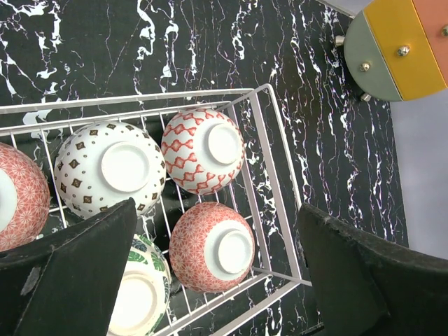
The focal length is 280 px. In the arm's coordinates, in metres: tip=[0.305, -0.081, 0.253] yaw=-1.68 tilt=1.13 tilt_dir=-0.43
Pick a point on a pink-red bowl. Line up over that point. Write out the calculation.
Pink-red bowl: pixel (211, 246)
Spot straight below the gripper: (112, 210)
Offset right in the picture ≈ 0.088 m
Offset up in the picture ≈ -0.041 m
Picture right, in the arm's axes = (cos(yaw), sin(yaw)) = (cos(-1.68), sin(-1.68)) = (-0.109, -0.994)
Picture up, in the arm's axes = (-sin(yaw), cos(yaw)) = (0.994, -0.109)
Move = offset right · picture right + offset up · picture up = 0.088 · (-0.109, -0.994) + (-0.041) · (0.994, -0.109) = (-0.050, -0.083) m
Goal = tip + move = (0.305, -0.081) + (-0.050, -0.083) = (0.255, -0.164) m
Length of the move = √((-0.050)² + (-0.083)²) = 0.097 m
Lined up before moving (within 0.02 m)? 0.097 ≥ 0.02, so no
